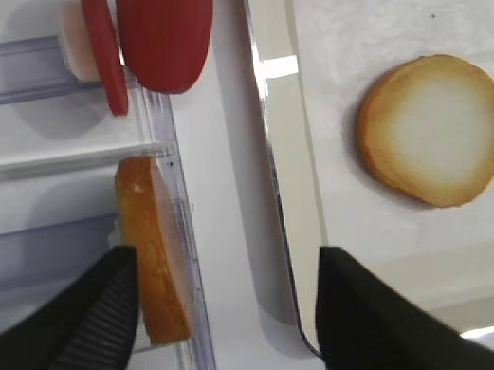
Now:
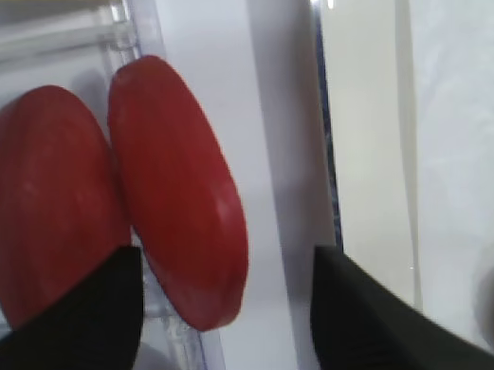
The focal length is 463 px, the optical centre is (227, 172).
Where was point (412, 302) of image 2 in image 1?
[305, 135]
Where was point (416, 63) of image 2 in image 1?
out of view
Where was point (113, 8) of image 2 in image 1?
out of view
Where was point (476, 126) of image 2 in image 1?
[328, 21]
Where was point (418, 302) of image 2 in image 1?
[309, 135]
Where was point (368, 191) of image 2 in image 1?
[273, 60]
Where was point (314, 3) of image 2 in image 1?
out of view
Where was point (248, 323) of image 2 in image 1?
[203, 160]
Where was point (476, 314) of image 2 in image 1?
[343, 141]
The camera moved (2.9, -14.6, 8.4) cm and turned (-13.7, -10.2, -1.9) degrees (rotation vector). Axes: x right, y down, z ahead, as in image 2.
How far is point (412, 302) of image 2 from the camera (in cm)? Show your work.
In image 1: (305, 135)
Lens distortion: small
Corrected for the turn = (305, 135) rotated by (13.7, 10.2, 1.9) degrees = (403, 18)
Disparity in y = 18 - 302 = -284 px
Pixels from centre = 18 - 172 = -154 px
Depth = (focal length × move down - pixels from centre × move ahead) / disparity = (463 × (-14.6) - (-154) × 8.4) / (-284) = (-6759.8 - (-1293.6)) / (-284) = -5466.2 / (-284) = 19.2 cm
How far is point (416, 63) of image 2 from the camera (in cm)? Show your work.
In image 1: out of view, so can't triangulate
Depth by eye ≈ 16.7 cm
